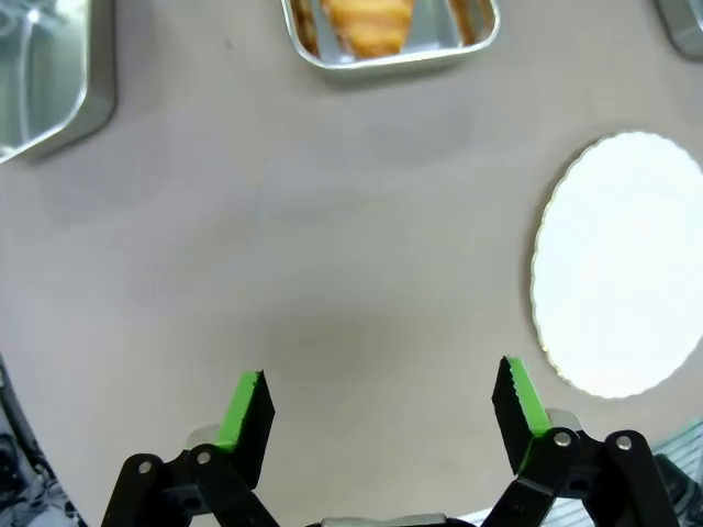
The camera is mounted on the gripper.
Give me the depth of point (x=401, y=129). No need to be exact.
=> In camera coordinates, point (x=401, y=129) has a depth of 0.27 meters.
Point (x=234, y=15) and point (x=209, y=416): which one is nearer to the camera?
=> Of point (x=209, y=416) and point (x=234, y=15), the one nearer the lens is point (x=234, y=15).
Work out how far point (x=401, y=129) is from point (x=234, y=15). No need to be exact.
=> Between point (x=401, y=129) and point (x=234, y=15), the distance is 0.16 meters.
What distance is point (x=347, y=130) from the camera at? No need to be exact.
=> Point (x=347, y=130) lies at roughly 0.27 meters from the camera.
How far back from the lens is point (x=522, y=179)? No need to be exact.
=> Point (x=522, y=179) sits 0.27 meters from the camera.
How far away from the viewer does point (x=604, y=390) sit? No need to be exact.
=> Measured from the camera, point (x=604, y=390) is 0.30 meters away.
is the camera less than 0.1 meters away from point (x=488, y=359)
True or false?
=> False.
